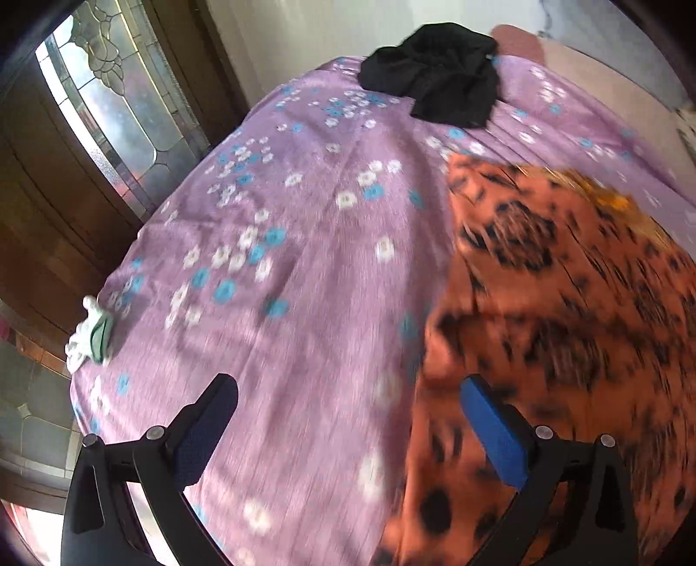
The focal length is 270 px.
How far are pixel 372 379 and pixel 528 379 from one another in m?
0.10

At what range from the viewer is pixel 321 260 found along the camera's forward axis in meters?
0.22

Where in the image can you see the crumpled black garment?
(435,74)

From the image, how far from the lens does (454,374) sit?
137mm

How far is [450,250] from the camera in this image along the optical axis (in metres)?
0.20

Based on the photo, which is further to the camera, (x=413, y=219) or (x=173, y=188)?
(x=173, y=188)

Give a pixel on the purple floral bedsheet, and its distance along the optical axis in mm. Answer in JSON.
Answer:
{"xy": [283, 244], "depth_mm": 238}

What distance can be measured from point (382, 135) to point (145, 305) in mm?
356

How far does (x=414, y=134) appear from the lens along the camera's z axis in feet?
1.02

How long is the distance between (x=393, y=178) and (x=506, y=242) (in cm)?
13.3

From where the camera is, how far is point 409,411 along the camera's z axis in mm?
144

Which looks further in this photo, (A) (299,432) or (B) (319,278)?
(B) (319,278)

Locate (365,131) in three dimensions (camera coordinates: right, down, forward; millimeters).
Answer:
(26, -239, 326)

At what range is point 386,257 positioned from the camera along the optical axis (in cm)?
20.9

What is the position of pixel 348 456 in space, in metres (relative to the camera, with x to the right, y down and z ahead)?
(0.001, 0.093, 0.138)

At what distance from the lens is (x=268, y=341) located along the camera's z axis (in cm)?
18.8

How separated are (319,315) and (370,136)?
10.57 inches

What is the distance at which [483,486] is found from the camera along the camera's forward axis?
0.322 feet

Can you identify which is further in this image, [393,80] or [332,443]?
[393,80]
